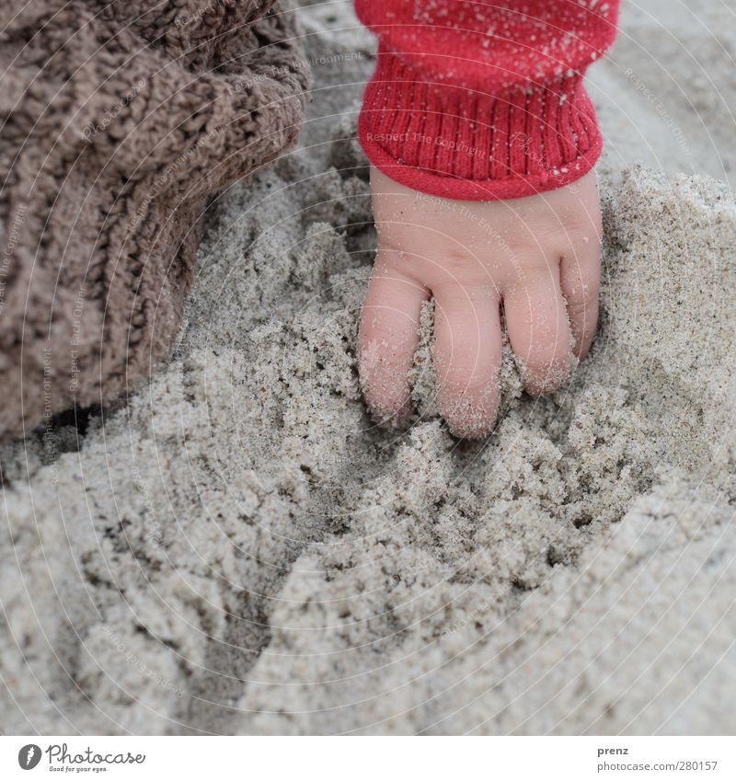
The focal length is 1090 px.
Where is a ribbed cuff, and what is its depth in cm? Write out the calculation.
Location: (477, 134)
Edge pixels: (359, 125), (602, 145)
Size in pixels = √((602 − 359)² + (145 − 125)²) = 244 px
Physical size ≈ 6.0 cm
Depth = focal length × physical size ÷ size in pixels = 1090 × 6.0 ÷ 244 = 26.8 cm
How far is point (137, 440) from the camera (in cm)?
26.5
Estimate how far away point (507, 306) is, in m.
0.283
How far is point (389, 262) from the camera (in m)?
0.287
